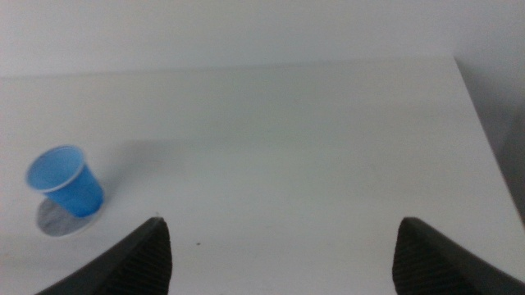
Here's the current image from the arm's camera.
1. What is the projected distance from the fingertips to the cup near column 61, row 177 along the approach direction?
314mm.
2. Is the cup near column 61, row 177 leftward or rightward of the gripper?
Left.
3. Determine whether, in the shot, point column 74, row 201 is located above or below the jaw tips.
Above.
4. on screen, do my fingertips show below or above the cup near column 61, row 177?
Below.
